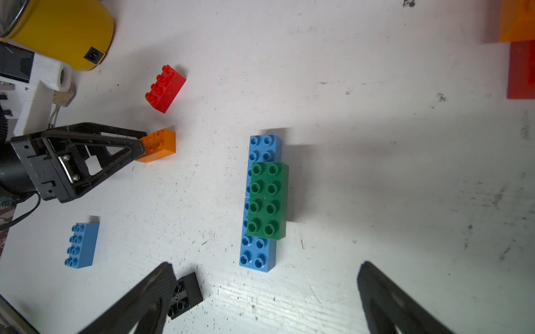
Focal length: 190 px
Identify whether the blue brick at (80, 252) is left or right of the gripper in the image.

Pretty sure it's left.

Does the orange brick at (160, 142) lie closer than 5 in to the tips of the claw? Write 1 for yes and 0 for no.

0

The gripper tips — how far from the green brick at (268, 197)?

3.0 in in a straight line.

What's the remaining forward stroke to the blue brick at (80, 252)?

The blue brick at (80, 252): 5.6 in.

